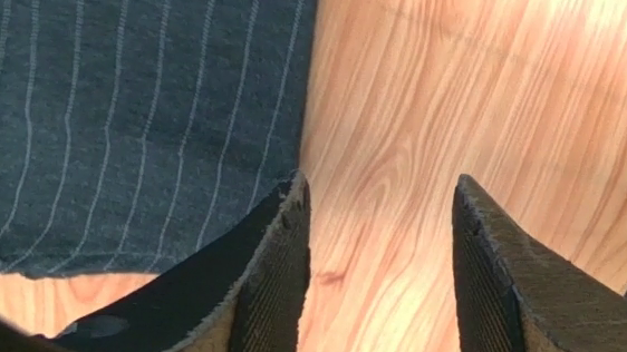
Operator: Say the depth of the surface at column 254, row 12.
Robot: 19.8 centimetres.
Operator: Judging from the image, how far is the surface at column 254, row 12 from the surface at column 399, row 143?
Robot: 5.6 centimetres.
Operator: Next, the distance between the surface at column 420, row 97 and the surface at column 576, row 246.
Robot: 6.8 centimetres.
